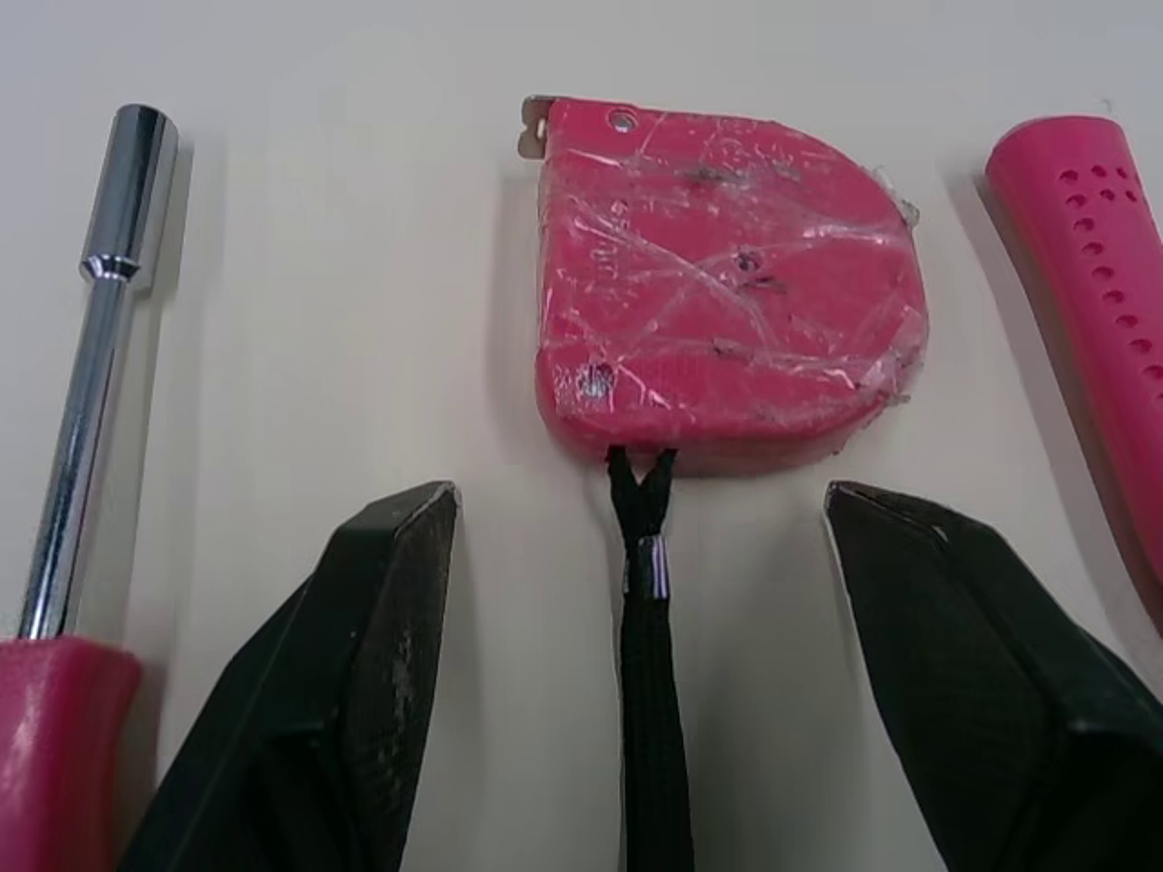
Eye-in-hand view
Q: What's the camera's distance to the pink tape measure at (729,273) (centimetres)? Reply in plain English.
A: The pink tape measure at (729,273) lies at roughly 10 centimetres from the camera.
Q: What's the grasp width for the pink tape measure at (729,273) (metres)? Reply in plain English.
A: To grasp the pink tape measure at (729,273), the gripper must open about 0.06 metres.
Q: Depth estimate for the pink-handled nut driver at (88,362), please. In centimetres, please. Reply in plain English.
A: In camera coordinates, the pink-handled nut driver at (88,362) has a depth of 10 centimetres.
